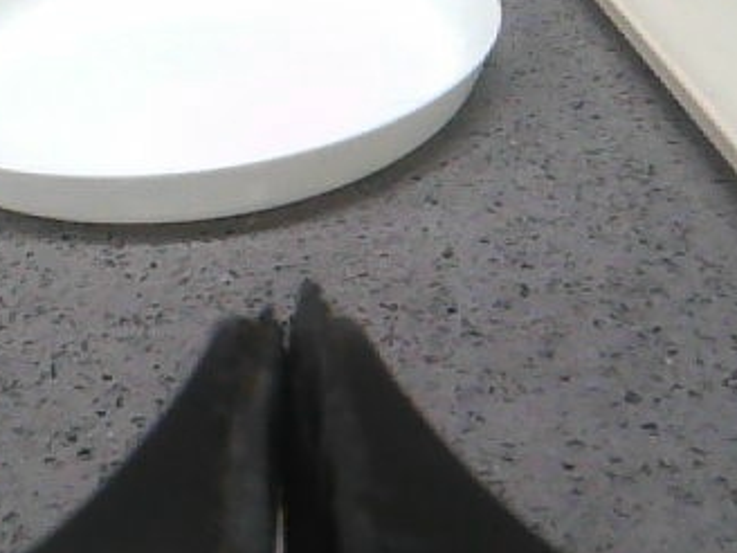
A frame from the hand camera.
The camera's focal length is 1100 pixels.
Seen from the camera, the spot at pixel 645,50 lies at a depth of 12 in.
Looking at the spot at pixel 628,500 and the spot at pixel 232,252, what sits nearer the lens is the spot at pixel 628,500.
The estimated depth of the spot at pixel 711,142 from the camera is 11 in.
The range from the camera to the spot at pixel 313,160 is 10 in.
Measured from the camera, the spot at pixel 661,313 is 9 in away.
